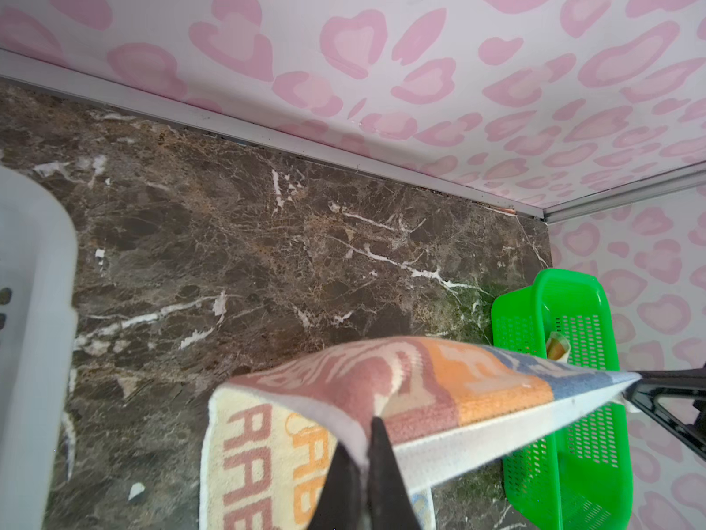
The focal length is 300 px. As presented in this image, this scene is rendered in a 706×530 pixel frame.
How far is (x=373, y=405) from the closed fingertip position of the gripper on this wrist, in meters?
0.01

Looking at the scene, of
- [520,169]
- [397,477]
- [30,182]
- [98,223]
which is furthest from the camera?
[520,169]

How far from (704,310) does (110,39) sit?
2.927ft

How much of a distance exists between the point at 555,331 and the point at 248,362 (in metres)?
0.59

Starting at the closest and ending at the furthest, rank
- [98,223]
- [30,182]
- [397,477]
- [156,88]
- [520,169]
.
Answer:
[397,477] < [30,182] < [98,223] < [156,88] < [520,169]

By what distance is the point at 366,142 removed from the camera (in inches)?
15.50

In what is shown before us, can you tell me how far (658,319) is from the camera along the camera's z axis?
0.56m

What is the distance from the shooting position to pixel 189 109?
299 millimetres

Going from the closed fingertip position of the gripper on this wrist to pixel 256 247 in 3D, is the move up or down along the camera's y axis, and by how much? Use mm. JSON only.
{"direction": "up", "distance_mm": 68}

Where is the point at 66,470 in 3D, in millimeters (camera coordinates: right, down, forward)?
(-203, 136, 216)

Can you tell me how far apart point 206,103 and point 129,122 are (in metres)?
0.07

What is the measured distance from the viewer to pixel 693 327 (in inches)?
20.50

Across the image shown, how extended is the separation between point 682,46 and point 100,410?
0.58 m

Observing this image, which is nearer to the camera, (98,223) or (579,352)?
(98,223)

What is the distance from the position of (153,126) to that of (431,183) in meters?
0.36

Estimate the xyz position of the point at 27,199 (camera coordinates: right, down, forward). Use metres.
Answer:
(-0.158, -0.030, 0.148)

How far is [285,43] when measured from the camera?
0.25m

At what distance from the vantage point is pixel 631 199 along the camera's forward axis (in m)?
0.58

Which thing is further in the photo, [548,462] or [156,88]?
[548,462]

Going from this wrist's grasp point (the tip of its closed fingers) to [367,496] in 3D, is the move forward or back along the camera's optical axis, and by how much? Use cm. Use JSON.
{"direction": "back", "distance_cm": 2.7}

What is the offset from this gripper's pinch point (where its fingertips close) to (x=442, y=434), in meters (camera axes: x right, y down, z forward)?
(0.031, 0.006, 0.012)

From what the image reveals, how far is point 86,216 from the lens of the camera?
24.1cm

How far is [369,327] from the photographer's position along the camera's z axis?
1.209 ft

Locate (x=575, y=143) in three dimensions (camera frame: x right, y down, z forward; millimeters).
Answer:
(326, -166, 425)

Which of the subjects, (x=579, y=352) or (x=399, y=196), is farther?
(x=579, y=352)

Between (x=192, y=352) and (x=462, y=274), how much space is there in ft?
1.27

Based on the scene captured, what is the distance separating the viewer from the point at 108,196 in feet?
0.82
